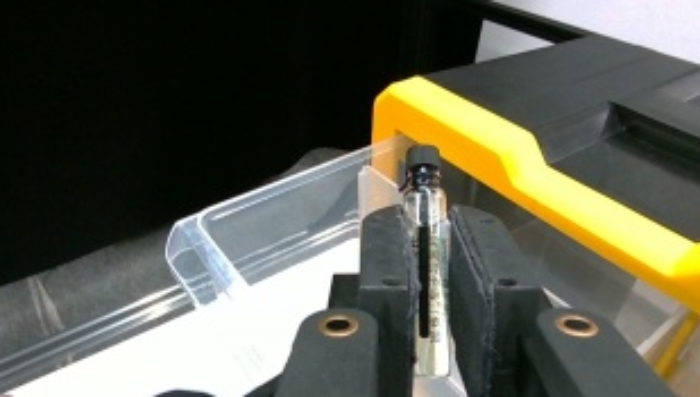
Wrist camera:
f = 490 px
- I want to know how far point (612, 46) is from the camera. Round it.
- 0.24 metres
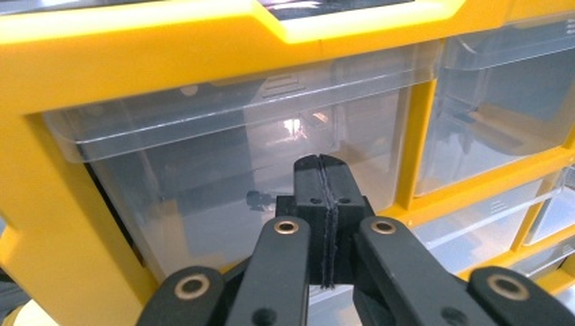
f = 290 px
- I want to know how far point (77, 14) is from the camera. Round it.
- 0.06 metres
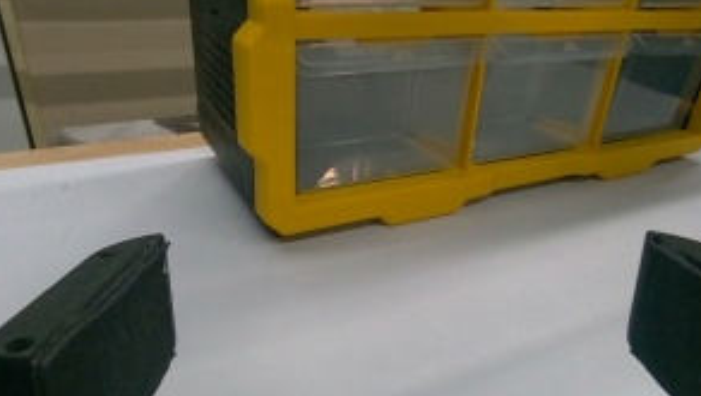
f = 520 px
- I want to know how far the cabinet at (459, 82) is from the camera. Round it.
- 0.31 metres
